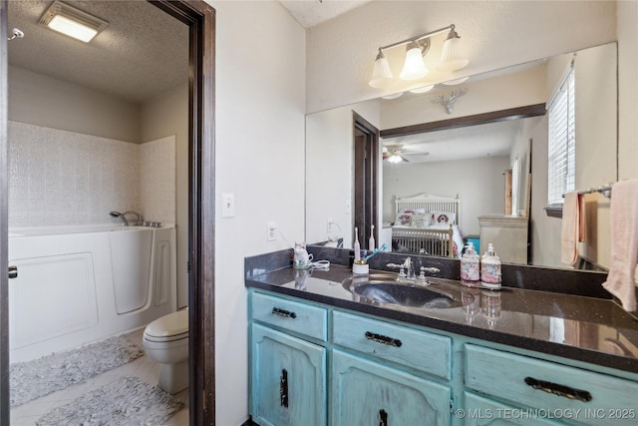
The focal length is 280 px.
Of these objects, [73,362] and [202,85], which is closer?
[202,85]

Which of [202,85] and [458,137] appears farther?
[458,137]

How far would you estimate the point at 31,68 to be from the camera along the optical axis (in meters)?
2.66

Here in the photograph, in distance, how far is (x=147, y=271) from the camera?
279 cm

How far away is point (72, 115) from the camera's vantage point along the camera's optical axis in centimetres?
295

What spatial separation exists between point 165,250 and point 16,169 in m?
1.50

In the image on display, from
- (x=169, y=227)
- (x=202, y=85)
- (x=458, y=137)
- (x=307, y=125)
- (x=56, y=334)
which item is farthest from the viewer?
(x=169, y=227)

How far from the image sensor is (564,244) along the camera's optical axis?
1.11m

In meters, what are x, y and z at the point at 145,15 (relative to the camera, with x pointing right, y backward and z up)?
(-1.20, -1.91, 1.37)

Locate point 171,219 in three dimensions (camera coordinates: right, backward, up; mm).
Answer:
(-1599, -2996, -76)

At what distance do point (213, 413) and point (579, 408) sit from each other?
1.35 meters

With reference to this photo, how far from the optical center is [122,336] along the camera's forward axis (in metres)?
2.49

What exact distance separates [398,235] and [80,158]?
3.38 metres

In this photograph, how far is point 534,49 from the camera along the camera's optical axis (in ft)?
3.98

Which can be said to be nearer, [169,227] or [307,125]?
[307,125]

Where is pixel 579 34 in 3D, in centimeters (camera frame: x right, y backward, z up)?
(107, -113, 73)

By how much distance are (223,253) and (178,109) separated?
2360 millimetres

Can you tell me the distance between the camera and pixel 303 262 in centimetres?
163

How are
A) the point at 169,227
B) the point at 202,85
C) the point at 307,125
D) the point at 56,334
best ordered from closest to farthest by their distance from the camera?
the point at 202,85 < the point at 307,125 < the point at 56,334 < the point at 169,227

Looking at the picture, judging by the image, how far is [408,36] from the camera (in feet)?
4.89

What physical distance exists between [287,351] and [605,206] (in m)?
1.38

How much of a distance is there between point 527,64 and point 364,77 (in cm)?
79

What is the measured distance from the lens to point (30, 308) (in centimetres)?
208
